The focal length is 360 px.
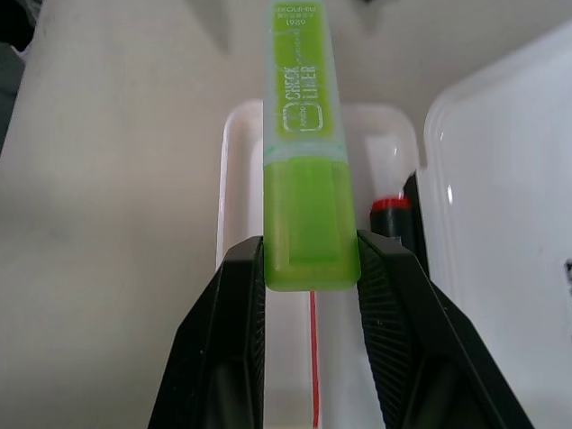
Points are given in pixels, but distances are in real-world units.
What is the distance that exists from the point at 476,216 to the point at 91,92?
0.176m

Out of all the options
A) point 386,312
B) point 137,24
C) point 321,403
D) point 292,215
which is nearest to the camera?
point 386,312

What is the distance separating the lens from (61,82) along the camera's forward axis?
0.166 metres

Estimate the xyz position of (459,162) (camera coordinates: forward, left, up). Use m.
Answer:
(0.137, -0.067, 0.020)

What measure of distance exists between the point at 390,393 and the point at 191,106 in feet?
0.476

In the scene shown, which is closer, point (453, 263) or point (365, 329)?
point (365, 329)

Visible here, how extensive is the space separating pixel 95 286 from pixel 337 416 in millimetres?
107

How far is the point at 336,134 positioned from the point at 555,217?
7.2 centimetres

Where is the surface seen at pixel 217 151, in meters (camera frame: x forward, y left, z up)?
(0.161, 0.031, 0.028)

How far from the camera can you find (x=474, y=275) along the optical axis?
0.423 feet

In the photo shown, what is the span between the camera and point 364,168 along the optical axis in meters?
0.160

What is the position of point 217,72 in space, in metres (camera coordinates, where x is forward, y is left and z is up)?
(0.173, 0.034, 0.070)

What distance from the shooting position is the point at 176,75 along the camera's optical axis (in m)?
0.171

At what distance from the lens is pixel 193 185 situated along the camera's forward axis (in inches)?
6.13

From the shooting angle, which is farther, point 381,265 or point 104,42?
point 104,42

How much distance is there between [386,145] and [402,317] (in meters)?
0.112

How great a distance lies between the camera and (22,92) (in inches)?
6.42

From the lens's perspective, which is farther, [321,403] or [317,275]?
[321,403]

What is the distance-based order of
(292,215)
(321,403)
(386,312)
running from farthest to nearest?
(321,403), (292,215), (386,312)

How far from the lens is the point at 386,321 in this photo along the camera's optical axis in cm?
7.2

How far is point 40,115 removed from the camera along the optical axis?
0.161m

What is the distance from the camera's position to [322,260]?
91mm

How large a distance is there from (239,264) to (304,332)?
0.243 feet
